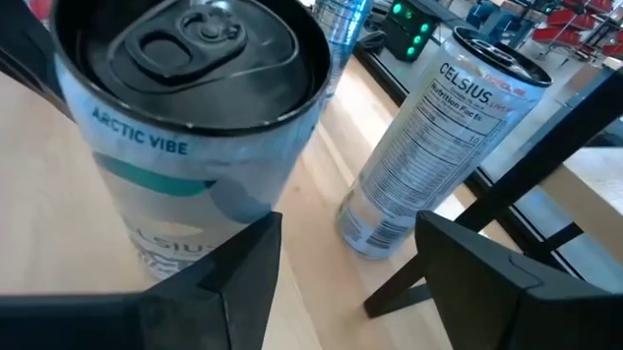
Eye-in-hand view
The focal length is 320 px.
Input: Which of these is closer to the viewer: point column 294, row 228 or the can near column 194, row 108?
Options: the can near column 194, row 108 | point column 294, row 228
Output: the can near column 194, row 108
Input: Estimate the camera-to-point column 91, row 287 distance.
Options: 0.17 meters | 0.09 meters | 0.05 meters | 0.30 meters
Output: 0.17 meters
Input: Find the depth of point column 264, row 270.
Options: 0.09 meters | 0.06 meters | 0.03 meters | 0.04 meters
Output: 0.09 meters
